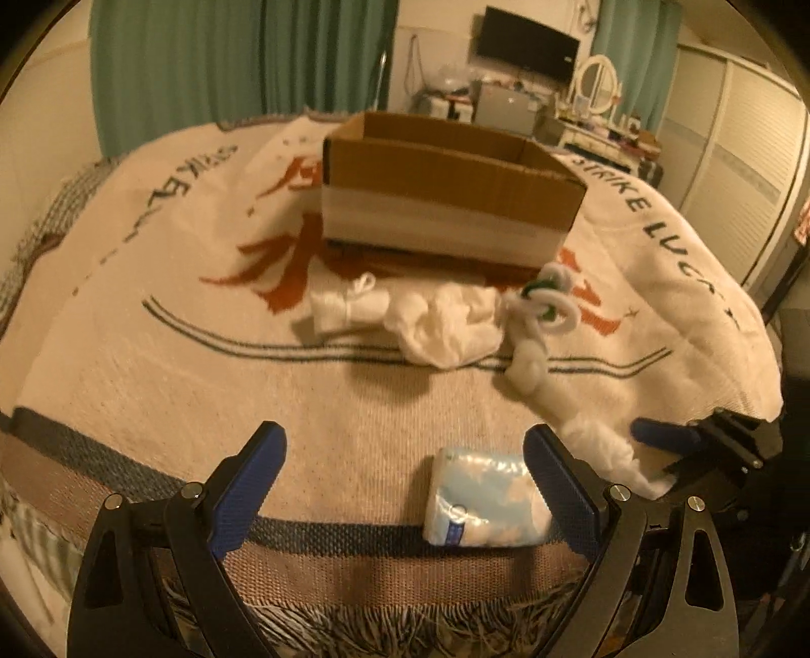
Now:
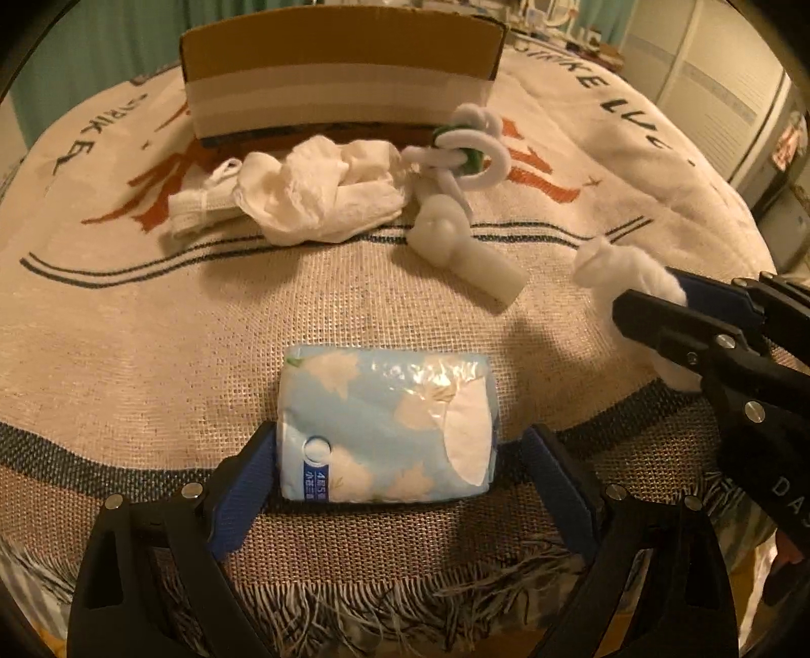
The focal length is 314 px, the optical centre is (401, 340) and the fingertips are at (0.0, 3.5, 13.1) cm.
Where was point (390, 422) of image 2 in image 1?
[503, 497]
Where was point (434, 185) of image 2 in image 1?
[523, 327]
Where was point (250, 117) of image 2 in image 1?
[378, 234]
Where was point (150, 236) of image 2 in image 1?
[279, 318]
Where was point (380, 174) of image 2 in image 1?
[489, 317]
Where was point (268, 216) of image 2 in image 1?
[418, 346]
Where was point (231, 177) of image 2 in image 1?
[370, 293]
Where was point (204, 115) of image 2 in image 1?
[336, 220]
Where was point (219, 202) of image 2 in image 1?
[362, 315]
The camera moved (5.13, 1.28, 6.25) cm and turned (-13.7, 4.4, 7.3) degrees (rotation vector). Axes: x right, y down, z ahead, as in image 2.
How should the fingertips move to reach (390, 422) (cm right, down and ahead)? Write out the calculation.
In image 1: (503, 497)
Lens distortion: too large to triangulate
Depth by eye ≈ 9.7 cm
Right of the camera = (x - centre x) · depth / focal length = (390 - 401) · 9.7 / 314 = -0.3 cm
Down from the camera = (y - centre y) · depth / focal length = (422 - 340) · 9.7 / 314 = 2.5 cm
Offset = (right, down, depth) - fingertips = (-0.3, 2.5, 9.7) - (0.0, 3.5, 13.1) = (-0.3, -1.0, -3.4) cm
If I closed now, would that point be between the fingertips? maybe
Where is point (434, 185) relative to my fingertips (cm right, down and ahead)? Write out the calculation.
In image 1: (523, 327)
Lens distortion: too large to triangulate
Depth by eye ≈ 15.5 cm
Right of the camera ≈ 1.8 cm
Down from the camera ≈ -8.4 cm
Offset = (right, down, depth) - fingertips = (1.8, -8.4, 15.5) - (0.0, 3.5, 13.1) = (1.8, -11.9, 2.4) cm
If I closed now, would that point be between the fingertips? no
